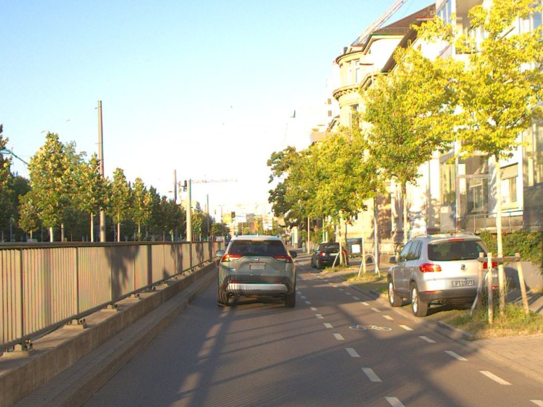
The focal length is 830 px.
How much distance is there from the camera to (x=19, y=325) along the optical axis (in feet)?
25.1

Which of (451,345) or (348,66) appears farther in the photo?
(348,66)

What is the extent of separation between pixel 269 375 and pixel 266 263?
8.98 meters

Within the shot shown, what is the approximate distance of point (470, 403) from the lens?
8150 mm

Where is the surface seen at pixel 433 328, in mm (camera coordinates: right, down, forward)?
(3067, 2247, 15680)

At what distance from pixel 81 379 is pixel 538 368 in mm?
5603

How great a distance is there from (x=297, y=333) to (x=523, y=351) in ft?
12.8

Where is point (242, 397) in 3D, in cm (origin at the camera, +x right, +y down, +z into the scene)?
(-29, 184, 821)

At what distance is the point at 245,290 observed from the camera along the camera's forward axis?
61.0 ft

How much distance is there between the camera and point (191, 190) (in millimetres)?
28762

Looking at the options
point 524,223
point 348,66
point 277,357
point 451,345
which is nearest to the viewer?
point 277,357

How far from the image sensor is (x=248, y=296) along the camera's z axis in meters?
18.9

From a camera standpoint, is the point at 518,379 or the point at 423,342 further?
the point at 423,342

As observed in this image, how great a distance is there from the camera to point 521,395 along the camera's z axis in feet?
28.3

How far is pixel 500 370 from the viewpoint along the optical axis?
10427 mm

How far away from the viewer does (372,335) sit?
14.0m

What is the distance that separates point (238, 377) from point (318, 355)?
7.43 feet

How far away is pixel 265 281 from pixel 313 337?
523 cm

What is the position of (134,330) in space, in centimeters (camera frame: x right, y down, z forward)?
(-213, 187, 1289)

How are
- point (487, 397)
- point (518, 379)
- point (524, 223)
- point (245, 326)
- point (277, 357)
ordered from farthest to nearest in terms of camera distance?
point (524, 223), point (245, 326), point (277, 357), point (518, 379), point (487, 397)

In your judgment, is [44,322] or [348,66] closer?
[44,322]

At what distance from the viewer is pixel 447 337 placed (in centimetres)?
1421

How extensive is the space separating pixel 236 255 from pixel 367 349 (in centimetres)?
696
